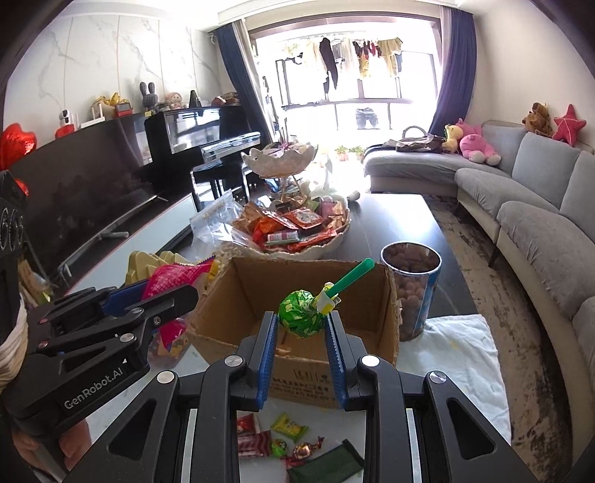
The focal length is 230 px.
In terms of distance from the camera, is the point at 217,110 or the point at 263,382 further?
the point at 217,110

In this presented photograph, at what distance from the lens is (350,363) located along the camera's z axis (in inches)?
3.02

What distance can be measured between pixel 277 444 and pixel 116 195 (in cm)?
181.5

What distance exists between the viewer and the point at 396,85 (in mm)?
2599

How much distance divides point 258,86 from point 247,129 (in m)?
0.560

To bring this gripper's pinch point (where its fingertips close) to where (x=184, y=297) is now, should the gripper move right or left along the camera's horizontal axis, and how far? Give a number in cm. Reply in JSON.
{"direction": "left", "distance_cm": 7.5}

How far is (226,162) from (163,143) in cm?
66.1

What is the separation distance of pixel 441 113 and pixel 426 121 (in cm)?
115.7

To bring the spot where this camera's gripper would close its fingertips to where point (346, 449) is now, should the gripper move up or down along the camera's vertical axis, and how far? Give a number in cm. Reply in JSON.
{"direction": "down", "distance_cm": 20.1}

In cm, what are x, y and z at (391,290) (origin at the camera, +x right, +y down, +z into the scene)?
(10.7, 4.1, 25.6)

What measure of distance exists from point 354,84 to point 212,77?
2.301 m

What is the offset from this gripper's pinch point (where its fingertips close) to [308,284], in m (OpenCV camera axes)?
(0.010, 0.005, 0.201)

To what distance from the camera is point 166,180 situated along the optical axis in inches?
61.29

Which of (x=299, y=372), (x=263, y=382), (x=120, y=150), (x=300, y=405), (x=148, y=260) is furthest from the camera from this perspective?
(x=120, y=150)

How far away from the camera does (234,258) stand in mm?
341

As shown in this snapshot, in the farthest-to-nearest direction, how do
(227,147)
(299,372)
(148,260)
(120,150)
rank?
(227,147)
(120,150)
(148,260)
(299,372)

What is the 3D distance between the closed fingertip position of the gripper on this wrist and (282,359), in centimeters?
8.9

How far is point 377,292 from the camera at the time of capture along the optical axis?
30.5 cm

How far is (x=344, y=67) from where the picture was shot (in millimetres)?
2258

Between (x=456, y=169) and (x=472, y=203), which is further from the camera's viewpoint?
(x=456, y=169)

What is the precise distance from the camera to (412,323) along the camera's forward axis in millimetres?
320

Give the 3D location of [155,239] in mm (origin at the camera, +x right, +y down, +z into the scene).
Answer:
(-940, -107, 1271)

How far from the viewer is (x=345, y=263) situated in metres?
0.296

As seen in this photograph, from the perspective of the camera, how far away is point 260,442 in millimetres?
218

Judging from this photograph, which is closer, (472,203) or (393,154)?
(472,203)

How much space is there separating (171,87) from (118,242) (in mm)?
1646

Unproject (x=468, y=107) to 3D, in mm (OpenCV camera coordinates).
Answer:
(1880, -1668, 1626)
